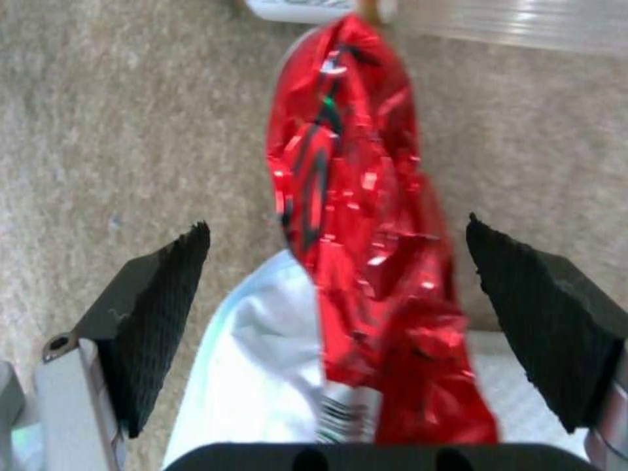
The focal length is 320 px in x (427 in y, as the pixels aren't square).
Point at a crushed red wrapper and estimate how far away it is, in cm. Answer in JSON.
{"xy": [358, 208], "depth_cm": 8.8}
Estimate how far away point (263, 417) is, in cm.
11.8
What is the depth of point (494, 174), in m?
0.125
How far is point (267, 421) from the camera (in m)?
0.117
